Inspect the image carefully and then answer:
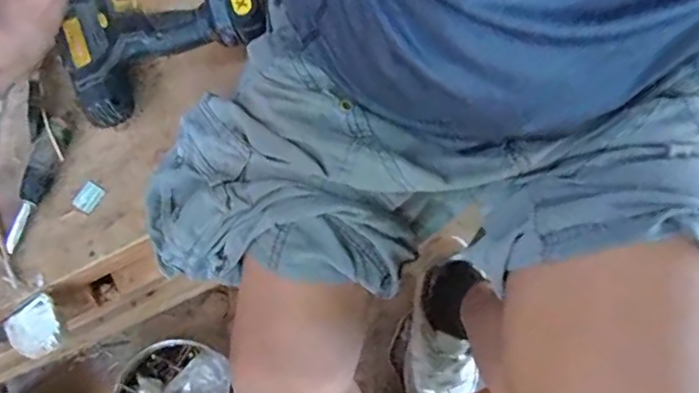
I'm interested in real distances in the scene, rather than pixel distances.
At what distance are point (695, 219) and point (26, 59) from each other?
1.680 ft

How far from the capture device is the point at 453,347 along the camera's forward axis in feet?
2.190

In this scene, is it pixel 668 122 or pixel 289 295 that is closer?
pixel 668 122

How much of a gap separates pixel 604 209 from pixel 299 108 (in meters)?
0.217

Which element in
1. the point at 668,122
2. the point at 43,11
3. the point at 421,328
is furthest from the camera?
the point at 421,328

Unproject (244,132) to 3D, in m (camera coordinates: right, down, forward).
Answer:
(-0.088, -0.053, 0.435)

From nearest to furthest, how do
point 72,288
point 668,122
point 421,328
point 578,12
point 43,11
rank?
point 578,12 → point 668,122 → point 43,11 → point 72,288 → point 421,328

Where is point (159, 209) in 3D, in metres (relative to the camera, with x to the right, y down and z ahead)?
(-0.178, 0.012, 0.477)

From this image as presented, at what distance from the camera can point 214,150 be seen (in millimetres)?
449

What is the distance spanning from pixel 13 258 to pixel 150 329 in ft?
0.979

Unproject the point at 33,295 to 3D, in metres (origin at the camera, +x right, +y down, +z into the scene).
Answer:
(-0.304, 0.095, 0.475)

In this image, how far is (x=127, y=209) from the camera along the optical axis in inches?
19.62

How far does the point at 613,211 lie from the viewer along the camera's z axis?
1.146ft

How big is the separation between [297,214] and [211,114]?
127 millimetres

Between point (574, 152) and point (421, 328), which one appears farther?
point (421, 328)

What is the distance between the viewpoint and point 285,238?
41.3 centimetres

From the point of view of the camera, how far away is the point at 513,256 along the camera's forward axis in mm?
392

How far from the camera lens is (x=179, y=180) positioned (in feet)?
1.564

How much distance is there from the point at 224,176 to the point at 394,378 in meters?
0.443

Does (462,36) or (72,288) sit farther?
(72,288)

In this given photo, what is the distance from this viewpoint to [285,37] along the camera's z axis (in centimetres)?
42.9

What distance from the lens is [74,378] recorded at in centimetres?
71.5

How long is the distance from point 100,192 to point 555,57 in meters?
0.411
